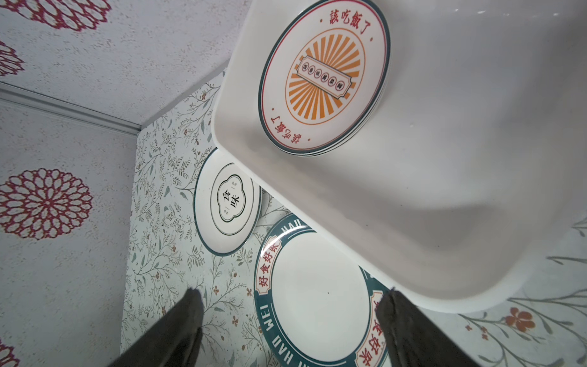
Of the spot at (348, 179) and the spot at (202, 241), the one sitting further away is the spot at (202, 241).
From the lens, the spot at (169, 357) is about 7.7 centimeters away.
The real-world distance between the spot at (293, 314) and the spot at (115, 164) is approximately 73.6 centimeters.
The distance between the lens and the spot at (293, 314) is 28.0 centimeters.
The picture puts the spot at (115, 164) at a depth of 69.1 centimeters.
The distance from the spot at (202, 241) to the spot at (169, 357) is 33.5 centimeters.
